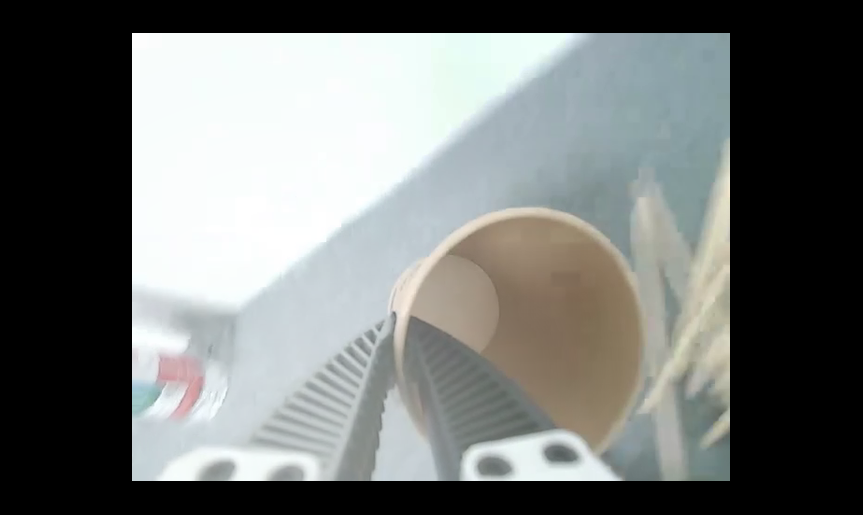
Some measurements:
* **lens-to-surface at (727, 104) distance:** 11.8 inches
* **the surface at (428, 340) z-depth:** 4.7 inches
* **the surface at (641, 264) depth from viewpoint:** 11.4 inches
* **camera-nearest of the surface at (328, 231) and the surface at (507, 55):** the surface at (507, 55)
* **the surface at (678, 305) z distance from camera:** 10.9 inches
